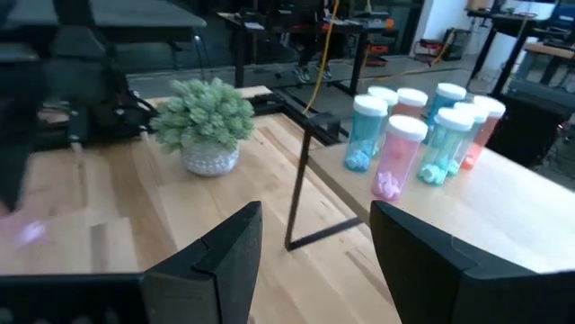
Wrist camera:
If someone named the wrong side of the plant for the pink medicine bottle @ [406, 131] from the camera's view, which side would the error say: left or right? left
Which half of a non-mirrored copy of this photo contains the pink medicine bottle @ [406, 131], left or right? right
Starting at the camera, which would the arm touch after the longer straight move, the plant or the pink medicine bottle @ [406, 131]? the plant
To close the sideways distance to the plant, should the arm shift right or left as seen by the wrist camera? left
